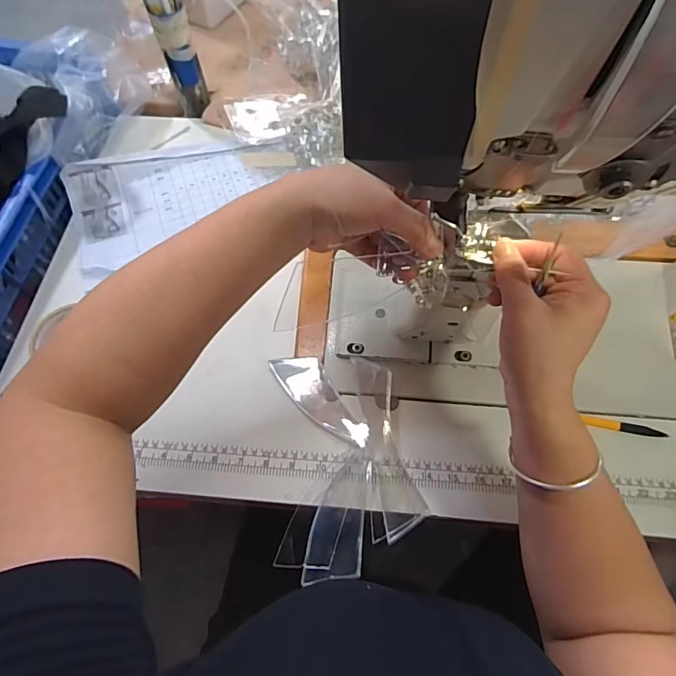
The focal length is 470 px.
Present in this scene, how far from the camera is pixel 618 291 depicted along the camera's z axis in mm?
510

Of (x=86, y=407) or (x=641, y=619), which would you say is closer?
(x=86, y=407)

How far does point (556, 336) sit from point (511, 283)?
4.4cm

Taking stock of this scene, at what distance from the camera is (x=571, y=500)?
325 mm

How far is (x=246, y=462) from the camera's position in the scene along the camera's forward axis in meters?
0.463

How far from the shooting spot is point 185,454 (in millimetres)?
467

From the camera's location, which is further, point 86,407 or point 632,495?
point 632,495

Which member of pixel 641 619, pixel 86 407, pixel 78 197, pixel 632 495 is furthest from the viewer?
pixel 78 197

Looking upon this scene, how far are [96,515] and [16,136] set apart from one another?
51.8 centimetres

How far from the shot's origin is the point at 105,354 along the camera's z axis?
0.901 feet

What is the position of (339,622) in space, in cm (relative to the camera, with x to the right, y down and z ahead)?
(0.1, 17.1, 28.5)

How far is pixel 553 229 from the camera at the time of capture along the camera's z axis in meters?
0.547

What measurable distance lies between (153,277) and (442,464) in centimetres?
31.9

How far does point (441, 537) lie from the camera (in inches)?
45.12

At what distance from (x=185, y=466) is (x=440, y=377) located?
0.273 meters

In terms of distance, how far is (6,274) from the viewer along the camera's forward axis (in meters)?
0.562

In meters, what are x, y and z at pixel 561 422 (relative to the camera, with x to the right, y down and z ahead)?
(0.150, 0.057, 0.316)

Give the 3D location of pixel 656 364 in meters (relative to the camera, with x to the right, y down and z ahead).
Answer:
(0.334, 0.028, 0.496)

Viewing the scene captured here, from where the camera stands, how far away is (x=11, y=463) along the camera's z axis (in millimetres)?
243

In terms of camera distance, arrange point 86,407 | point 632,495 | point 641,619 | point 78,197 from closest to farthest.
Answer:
1. point 86,407
2. point 641,619
3. point 632,495
4. point 78,197

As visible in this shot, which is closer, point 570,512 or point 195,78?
point 570,512

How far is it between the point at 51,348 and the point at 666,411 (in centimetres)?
54.3

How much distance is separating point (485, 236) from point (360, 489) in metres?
0.254
